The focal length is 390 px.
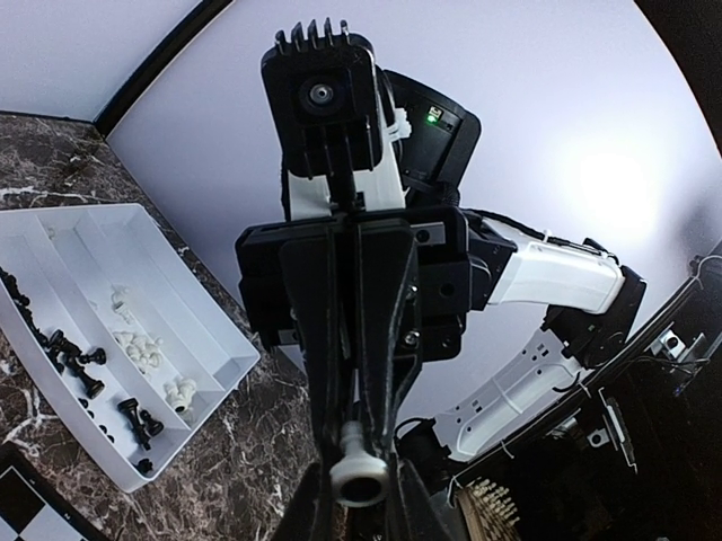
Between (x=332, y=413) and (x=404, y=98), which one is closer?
(x=332, y=413)

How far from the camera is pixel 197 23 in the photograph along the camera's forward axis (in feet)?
1.807

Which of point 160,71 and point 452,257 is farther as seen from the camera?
point 160,71

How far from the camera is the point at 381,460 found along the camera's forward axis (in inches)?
3.39

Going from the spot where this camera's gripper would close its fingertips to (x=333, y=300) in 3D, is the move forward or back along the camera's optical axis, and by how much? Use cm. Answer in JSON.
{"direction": "forward", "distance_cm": 3.1}

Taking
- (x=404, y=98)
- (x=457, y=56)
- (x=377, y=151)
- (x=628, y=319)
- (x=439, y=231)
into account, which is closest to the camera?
(x=377, y=151)

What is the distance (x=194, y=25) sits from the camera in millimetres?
551

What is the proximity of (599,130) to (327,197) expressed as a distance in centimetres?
65.2

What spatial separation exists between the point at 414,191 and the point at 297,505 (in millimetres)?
185

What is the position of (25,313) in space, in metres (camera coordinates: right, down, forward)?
(-0.267, 0.034, 0.238)

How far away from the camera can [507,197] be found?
609 millimetres

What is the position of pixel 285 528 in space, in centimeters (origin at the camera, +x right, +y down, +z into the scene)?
(-1.2, 4.9, 6.2)

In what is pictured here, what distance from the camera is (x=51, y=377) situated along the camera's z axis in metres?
0.217

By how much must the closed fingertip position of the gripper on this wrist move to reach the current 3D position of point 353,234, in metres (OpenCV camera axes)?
(-0.002, -0.068, 0.054)

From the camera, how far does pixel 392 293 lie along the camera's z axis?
123mm

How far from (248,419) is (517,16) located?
754mm

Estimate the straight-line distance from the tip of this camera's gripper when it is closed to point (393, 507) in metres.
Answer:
0.024

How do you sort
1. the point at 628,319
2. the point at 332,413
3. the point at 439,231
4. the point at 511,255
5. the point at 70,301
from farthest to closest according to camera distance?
the point at 628,319 > the point at 70,301 > the point at 511,255 > the point at 439,231 > the point at 332,413

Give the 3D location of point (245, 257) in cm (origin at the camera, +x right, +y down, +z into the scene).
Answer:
(-4.4, -0.6, 15.7)

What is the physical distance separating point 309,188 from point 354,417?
3.63 inches

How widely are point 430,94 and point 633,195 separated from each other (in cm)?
62.8

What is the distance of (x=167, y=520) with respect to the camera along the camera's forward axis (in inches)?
9.56

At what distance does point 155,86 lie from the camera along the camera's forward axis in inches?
23.56

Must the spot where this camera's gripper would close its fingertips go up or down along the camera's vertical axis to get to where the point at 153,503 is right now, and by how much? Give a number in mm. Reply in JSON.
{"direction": "down", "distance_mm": 131}

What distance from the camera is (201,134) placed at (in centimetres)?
61.3

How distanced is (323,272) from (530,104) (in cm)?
61.0

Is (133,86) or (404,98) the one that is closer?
(404,98)
